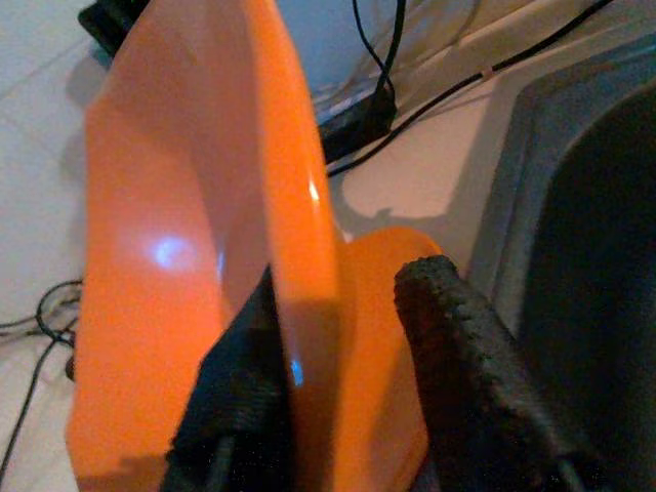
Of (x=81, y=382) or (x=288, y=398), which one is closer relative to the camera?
(x=288, y=398)

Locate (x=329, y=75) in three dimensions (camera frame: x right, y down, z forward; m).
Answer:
(0.002, -0.196, 0.488)

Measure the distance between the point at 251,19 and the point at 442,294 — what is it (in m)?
0.062

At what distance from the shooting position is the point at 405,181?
1.238 ft

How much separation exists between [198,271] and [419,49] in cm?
34.3

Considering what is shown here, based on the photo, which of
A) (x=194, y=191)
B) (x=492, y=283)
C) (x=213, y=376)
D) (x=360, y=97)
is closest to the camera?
(x=213, y=376)

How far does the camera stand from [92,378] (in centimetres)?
20.5

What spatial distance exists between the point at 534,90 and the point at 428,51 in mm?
134

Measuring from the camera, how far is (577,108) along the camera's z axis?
294 millimetres

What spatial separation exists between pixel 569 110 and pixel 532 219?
102 mm

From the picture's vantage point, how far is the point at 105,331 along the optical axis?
0.695ft

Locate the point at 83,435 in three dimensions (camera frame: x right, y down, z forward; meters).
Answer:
(-0.118, 0.094, 0.196)

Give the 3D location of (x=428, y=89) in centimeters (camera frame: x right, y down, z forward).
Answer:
(10.8, -16.2, 44.0)

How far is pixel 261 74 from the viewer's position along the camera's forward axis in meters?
0.070

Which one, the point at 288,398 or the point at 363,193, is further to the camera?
the point at 363,193

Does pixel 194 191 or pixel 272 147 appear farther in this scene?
pixel 194 191

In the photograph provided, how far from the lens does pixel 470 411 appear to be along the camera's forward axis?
64mm

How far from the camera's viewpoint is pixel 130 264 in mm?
217

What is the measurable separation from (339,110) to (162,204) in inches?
13.92

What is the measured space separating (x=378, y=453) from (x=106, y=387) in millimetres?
140

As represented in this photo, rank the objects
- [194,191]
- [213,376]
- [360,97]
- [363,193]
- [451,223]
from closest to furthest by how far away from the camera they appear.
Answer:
[213,376], [194,191], [451,223], [363,193], [360,97]

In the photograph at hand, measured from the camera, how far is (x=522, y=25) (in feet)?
1.215

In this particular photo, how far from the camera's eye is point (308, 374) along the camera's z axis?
62mm
